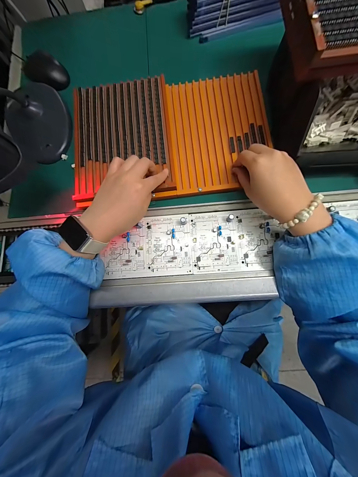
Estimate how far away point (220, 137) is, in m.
0.322
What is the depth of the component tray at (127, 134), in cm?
32.1
